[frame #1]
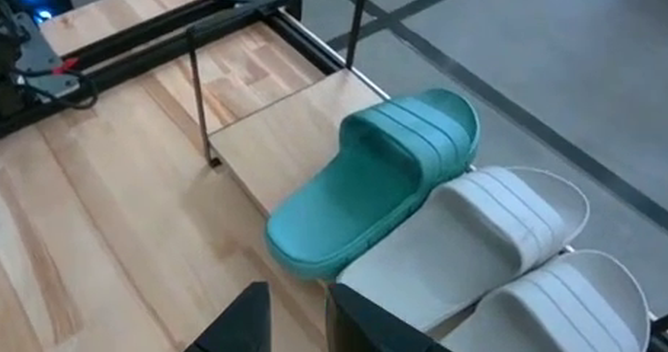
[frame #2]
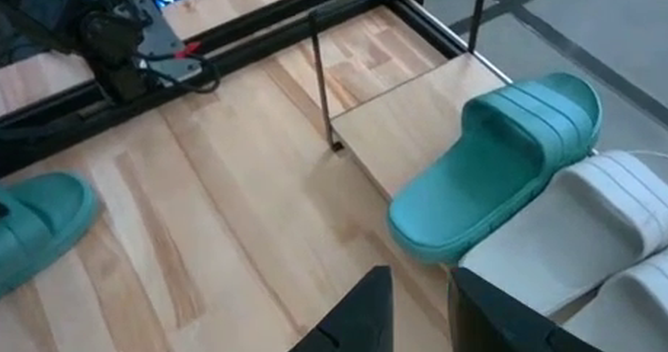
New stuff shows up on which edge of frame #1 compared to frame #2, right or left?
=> Right
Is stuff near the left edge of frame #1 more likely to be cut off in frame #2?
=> No
